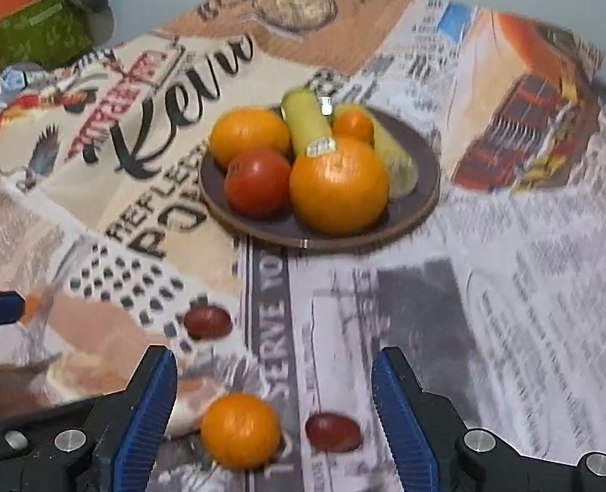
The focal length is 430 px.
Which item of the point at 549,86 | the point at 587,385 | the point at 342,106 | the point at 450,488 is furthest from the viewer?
the point at 549,86

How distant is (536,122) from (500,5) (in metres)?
1.032

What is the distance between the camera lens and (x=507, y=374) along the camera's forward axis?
22.2 cm

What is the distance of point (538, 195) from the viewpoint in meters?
0.322

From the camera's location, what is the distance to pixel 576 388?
8.22 inches

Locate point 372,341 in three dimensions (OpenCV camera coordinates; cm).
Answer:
(4.1, 5.5, 24.5)

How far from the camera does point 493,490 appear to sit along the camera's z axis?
62 millimetres

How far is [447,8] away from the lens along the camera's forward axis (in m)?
0.572

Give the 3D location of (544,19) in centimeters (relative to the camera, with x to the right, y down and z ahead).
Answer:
(79.9, -73.2, 109.9)

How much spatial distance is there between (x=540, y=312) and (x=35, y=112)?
0.521 metres

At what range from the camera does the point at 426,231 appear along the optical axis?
29.8 centimetres

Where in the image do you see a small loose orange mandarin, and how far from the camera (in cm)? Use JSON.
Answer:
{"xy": [240, 431], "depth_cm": 17.6}

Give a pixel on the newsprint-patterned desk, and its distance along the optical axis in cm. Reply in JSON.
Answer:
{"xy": [528, 293], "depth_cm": 26.2}

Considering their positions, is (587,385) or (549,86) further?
(549,86)

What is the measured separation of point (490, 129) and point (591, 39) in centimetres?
120.3

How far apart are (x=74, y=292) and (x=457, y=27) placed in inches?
22.64

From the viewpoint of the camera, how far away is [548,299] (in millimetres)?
258

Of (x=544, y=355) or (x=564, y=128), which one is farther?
(x=564, y=128)

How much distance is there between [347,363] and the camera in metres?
0.233
